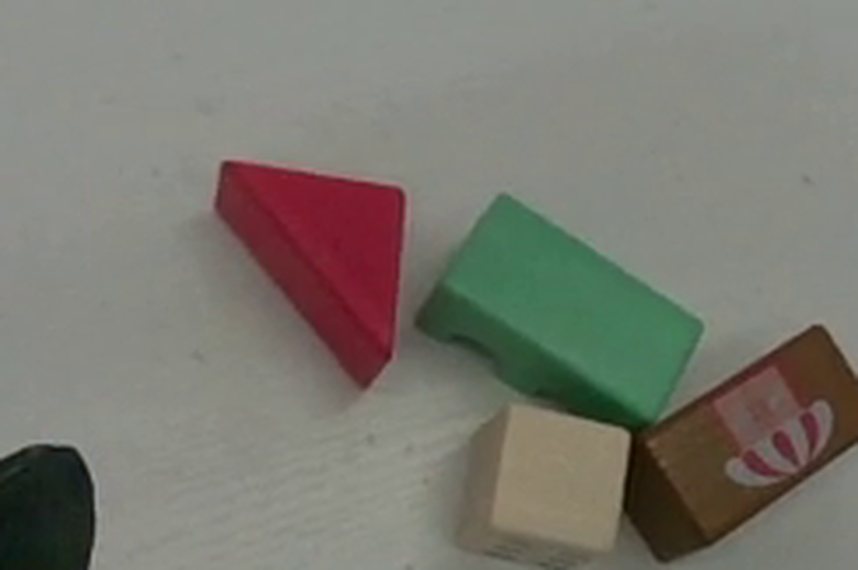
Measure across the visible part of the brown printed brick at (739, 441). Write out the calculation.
Actual size: about 3.0 cm
Endpoints: (708, 393), (776, 499)
Size in the image = sqrt((776 - 708)^2 + (499 - 393)^2) = 126 px
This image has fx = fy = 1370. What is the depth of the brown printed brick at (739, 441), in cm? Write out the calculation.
Distance from the camera = focal length * actual size / size in the image = 1370 * 3.0 / 126 = 32.6 cm
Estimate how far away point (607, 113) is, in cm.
38.0
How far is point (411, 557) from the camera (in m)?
0.324
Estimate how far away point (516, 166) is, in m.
0.365
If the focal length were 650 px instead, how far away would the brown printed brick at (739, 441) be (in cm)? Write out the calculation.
Distance from the camera = focal length * actual size / size in the image = 650 * 3.0 / 126 = 15.5 cm
